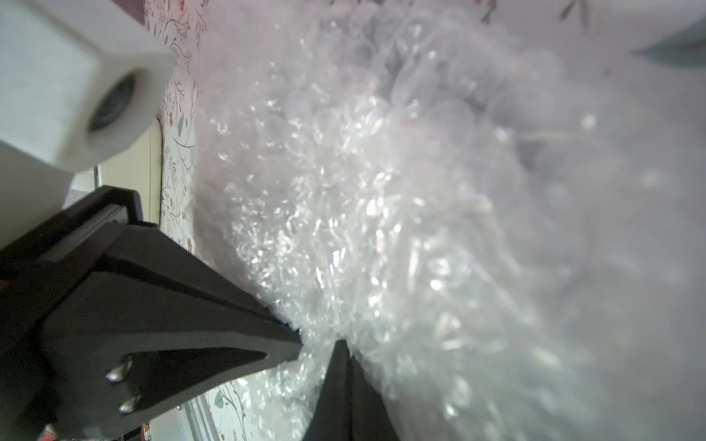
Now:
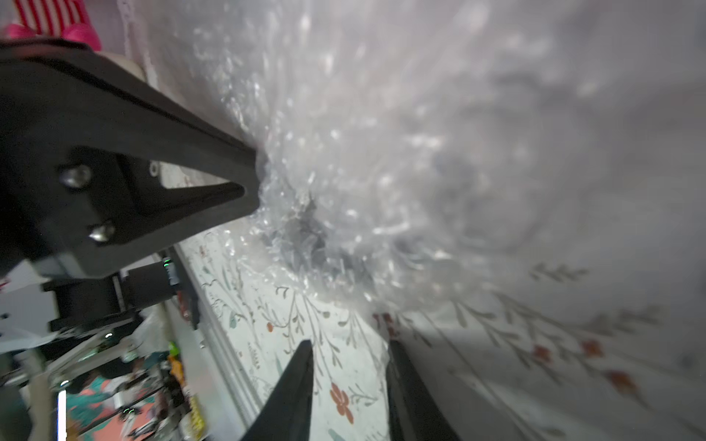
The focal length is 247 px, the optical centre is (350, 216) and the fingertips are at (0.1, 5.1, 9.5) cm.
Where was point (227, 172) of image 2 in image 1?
[261, 346]
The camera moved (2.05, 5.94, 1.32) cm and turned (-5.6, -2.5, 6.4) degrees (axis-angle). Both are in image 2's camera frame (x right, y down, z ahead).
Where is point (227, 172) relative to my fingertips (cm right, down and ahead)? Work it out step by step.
Match in image 1: (261, 346)
Lens distortion: small
With the camera's turn undone = (261, 346) rotated by (5.6, 2.5, -6.4) degrees = (290, 323)
Disparity in y = 323 − 172 = 151 px
Pixels from centre = 323 − 216 = 107 px
Depth = (focal length × move down − pixels from centre × move ahead) ÷ disparity = (247 × 5.94 − 107 × 1.32) ÷ 151 = (1467.18 − 141.24) ÷ 151 = 1325.94 ÷ 151 = 8.8 cm
Right of the camera ≈ -4.4 cm
Down from the camera ≈ -1.4 cm
From the fingertips = (right, down, depth) − fingertips = (-4.4, -1.4, 8.8) − (0.1, 5.1, 9.5) = (-4.5, -6.5, -0.7) cm
Between the fingers? no
